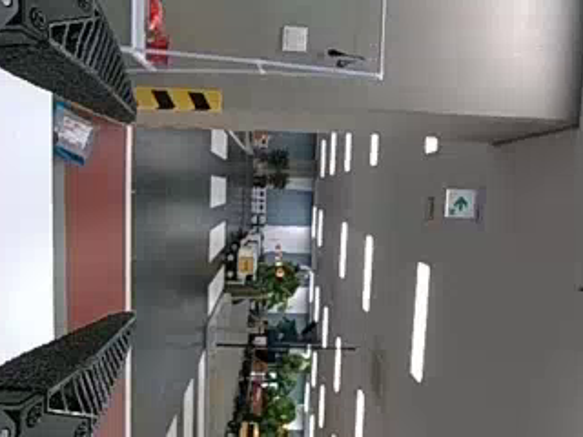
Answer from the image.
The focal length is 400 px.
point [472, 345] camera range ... 3.15 metres
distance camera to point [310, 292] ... 13.13 metres
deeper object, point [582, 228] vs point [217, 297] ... Point [217, 297]
